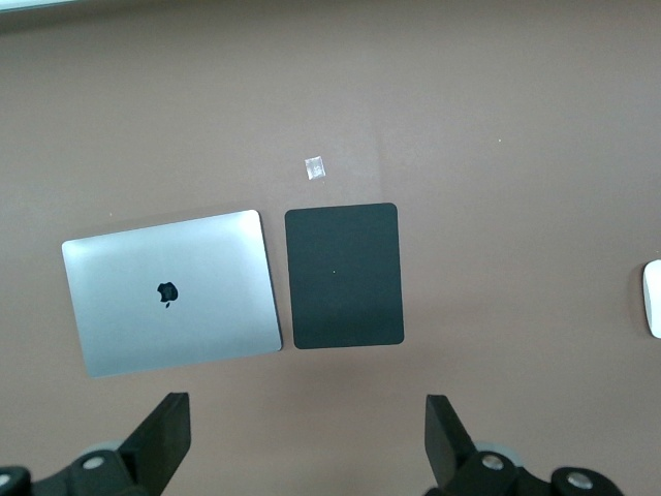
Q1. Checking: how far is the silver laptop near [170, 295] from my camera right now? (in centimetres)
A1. Maybe 59.4cm.

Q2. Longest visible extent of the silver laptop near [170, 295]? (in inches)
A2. 12.0in, roughly.

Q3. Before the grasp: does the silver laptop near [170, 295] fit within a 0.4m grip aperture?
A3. yes

